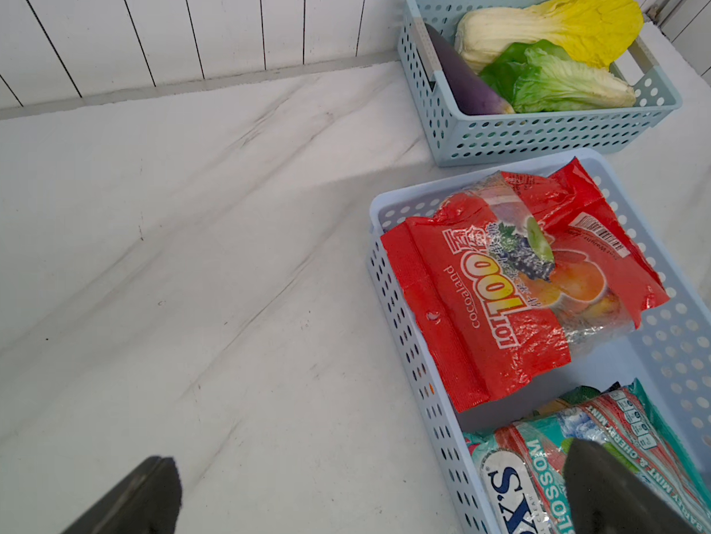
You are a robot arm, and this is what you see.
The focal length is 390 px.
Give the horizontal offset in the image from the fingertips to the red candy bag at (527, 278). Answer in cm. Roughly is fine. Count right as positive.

12

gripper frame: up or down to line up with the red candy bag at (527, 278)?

down

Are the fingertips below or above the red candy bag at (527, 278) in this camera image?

below

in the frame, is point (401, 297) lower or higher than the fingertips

higher

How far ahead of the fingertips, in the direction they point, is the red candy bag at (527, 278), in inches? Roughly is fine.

6

